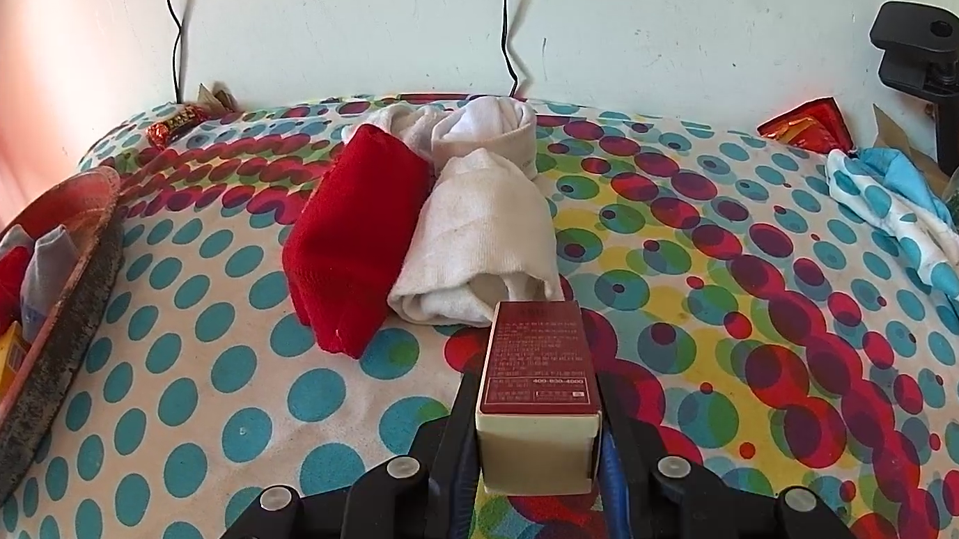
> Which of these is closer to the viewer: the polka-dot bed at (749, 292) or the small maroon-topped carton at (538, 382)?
the small maroon-topped carton
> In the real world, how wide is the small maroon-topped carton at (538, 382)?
about 2.9 centimeters
